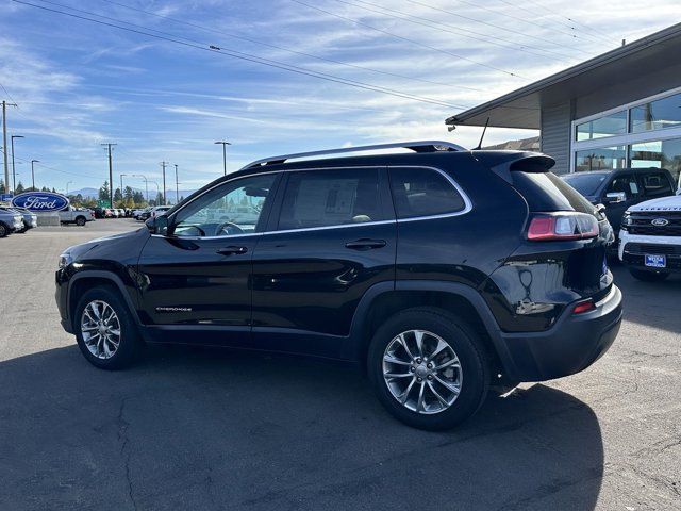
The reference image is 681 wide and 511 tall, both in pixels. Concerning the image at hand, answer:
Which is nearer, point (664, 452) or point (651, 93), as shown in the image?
point (664, 452)

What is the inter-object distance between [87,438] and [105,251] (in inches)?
74.5

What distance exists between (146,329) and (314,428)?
1.94 metres

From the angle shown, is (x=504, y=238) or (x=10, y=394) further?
(x=10, y=394)

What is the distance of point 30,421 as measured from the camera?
4055 millimetres

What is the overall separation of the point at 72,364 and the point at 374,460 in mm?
3412

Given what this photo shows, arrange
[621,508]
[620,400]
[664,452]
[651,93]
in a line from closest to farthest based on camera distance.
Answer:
[621,508] → [664,452] → [620,400] → [651,93]

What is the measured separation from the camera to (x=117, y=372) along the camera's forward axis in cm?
515

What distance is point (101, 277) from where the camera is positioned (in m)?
5.16

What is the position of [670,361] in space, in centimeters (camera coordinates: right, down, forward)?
(300, 96, 516)

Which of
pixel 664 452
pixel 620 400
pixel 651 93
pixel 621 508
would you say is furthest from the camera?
pixel 651 93

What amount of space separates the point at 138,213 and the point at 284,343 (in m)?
71.6

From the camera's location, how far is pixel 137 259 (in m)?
4.94

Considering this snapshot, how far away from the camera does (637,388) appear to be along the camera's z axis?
450cm

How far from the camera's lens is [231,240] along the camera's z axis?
4496mm

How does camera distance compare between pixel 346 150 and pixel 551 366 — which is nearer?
pixel 551 366

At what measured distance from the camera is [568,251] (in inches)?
138

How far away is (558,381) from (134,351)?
3686 mm

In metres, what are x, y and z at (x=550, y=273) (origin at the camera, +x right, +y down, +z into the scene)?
(1.28, 0.11, 3.47)

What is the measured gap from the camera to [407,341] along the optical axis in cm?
382

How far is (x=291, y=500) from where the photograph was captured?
2.99 meters

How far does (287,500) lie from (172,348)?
318 cm

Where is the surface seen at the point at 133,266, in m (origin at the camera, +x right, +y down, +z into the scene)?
(-1.80, 0.10, 4.95)
